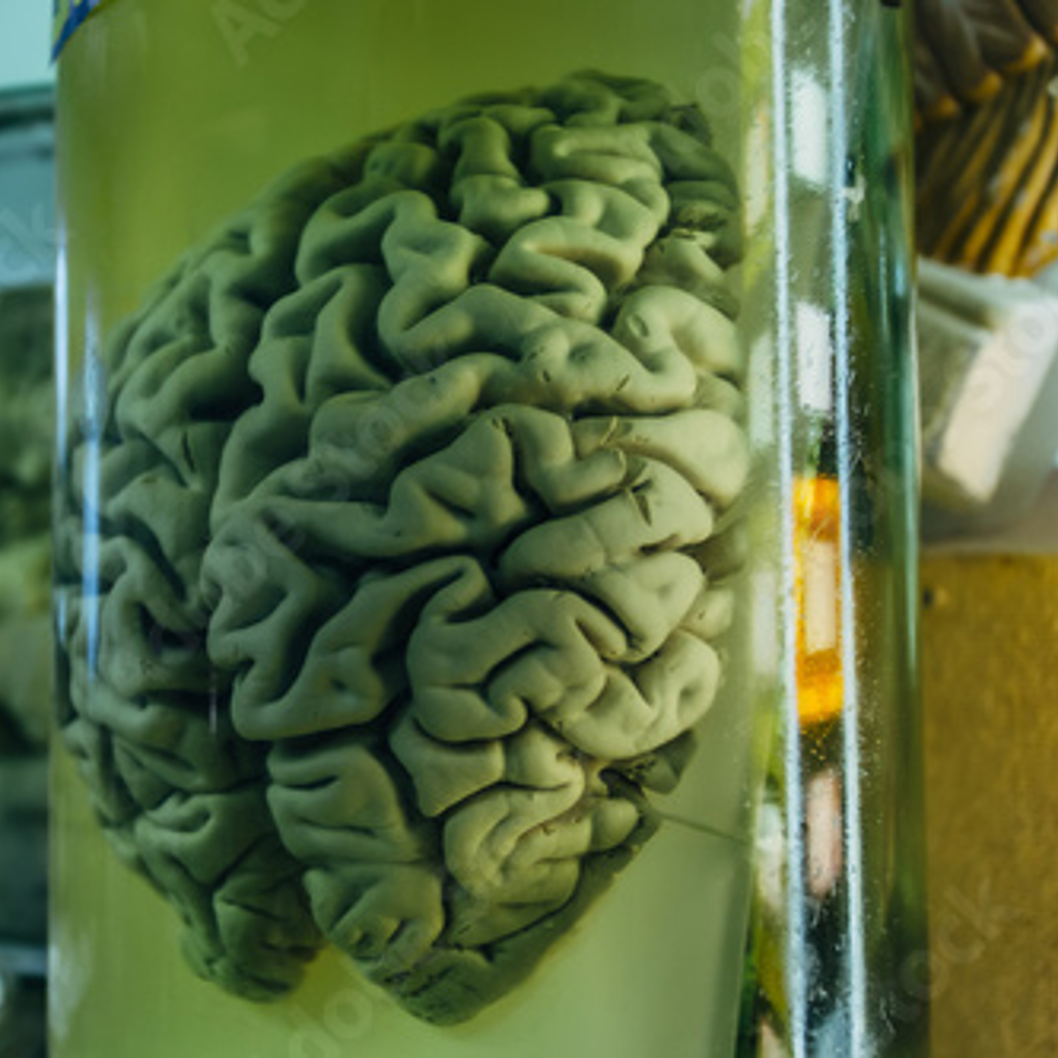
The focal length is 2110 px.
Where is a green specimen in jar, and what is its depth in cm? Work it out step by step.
Location: (411, 538)
Edges: (258, 996), (570, 81)
Size in pixels = sqrt((570 - 258)^2 + (996 - 81)^2) = 967 px
Physical size ≈ 17.5 cm
Distance from the camera = focal length * physical size / size in pixels = 2110 * 17.5 / 967 = 38.2 cm
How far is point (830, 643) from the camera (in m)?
0.40
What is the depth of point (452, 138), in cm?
39.4
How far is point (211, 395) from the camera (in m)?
0.40
